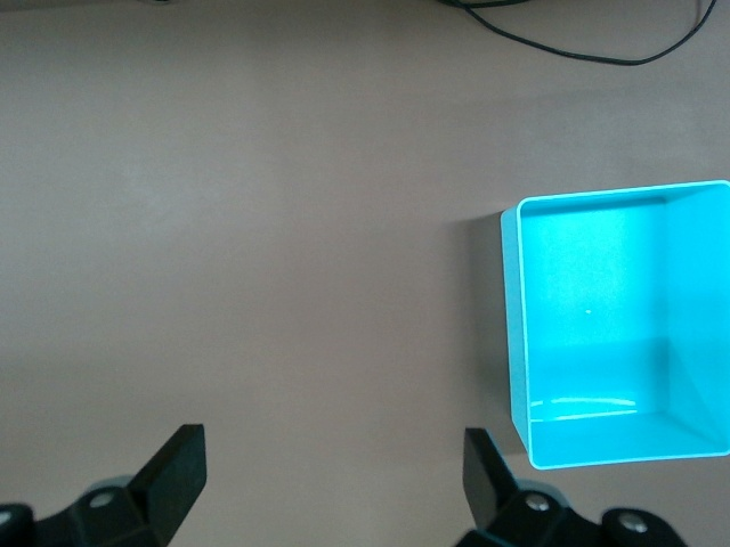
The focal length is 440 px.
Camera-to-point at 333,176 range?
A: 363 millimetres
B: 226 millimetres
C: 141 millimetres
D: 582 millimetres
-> D
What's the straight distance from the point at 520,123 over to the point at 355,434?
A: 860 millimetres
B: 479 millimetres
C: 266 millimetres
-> B
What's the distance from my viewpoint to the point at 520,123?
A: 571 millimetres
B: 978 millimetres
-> A
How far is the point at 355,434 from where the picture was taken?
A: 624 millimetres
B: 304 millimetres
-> A
